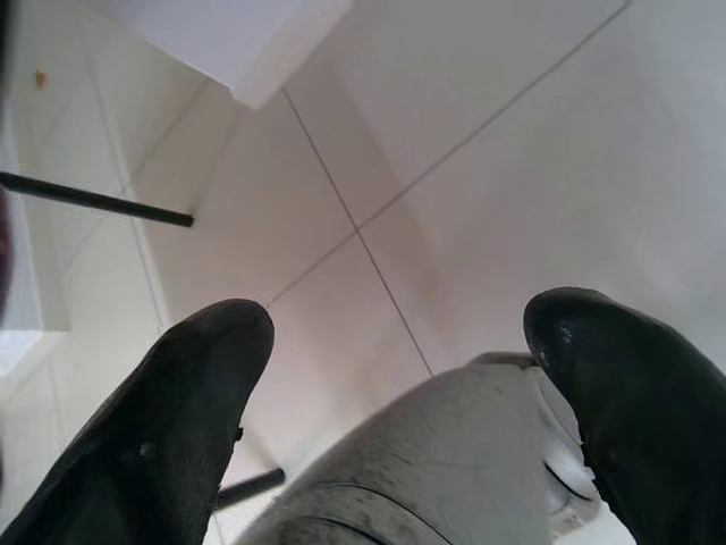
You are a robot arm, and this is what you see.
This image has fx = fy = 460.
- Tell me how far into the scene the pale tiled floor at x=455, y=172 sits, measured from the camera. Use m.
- 0.623m
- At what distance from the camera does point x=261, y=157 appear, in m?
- 0.840m
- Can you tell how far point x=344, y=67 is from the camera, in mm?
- 770mm
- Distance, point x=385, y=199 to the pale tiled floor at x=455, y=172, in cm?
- 11.6cm
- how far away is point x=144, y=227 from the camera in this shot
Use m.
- 1.083m
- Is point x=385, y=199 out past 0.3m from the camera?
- Yes
